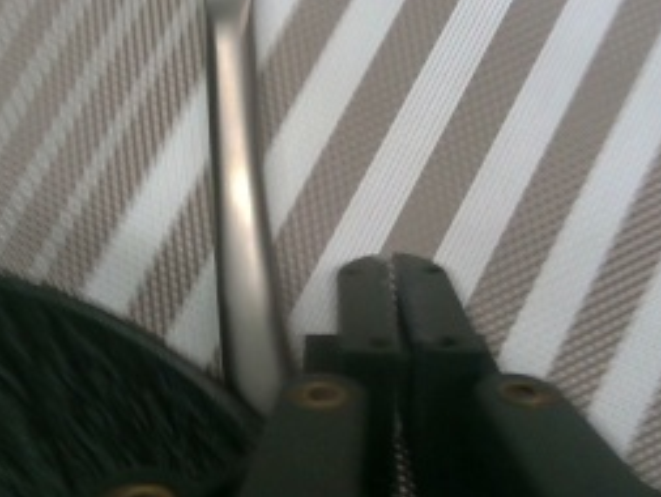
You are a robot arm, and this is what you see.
The depth at the spot at 573,194 is 129 millimetres.
The thin metal rod seen at 244,205 has a depth from the camera of 129 millimetres.
The distance between the lens and the spot at 651,166 is 129 millimetres.
Looking at the spot at 40,336 and the spot at 160,105, what sits nearer the lens is the spot at 40,336.
The spot at 455,223 sits 129 millimetres from the camera.
The picture puts the spot at 565,228 at a depth of 128 millimetres.
By my estimate, the spot at 32,351 is 109 millimetres from the camera.
